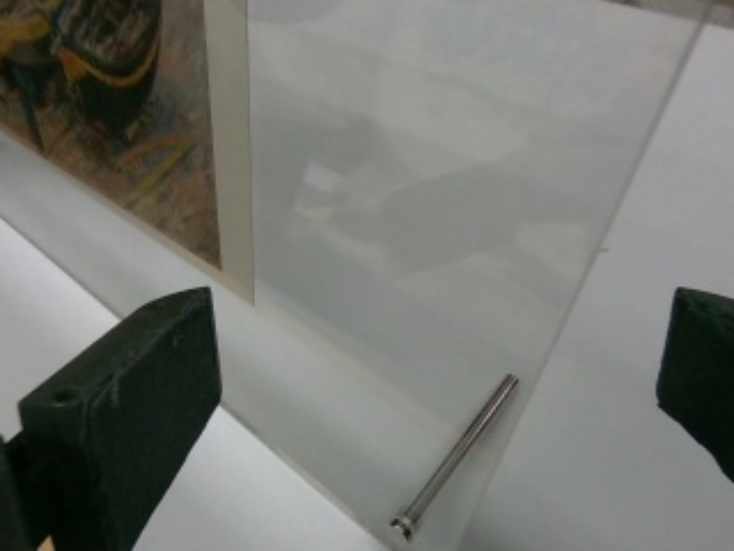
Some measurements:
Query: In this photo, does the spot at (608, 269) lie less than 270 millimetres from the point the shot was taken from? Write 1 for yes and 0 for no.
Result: 1
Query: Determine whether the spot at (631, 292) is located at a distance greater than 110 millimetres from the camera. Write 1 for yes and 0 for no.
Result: 1
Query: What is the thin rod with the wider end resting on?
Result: The rod is resting on a clear, flat sheet.
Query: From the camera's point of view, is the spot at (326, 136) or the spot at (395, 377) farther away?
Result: The spot at (326, 136).
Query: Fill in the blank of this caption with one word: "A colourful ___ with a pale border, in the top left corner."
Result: Picture
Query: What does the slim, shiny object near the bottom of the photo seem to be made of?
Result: Silvery metal
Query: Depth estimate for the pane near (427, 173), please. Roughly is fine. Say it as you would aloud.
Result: Two hundred fifty-nine millimetres.
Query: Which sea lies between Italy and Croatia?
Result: The Adriatic Sea
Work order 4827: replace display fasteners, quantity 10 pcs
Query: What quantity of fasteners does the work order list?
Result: 10 pcs
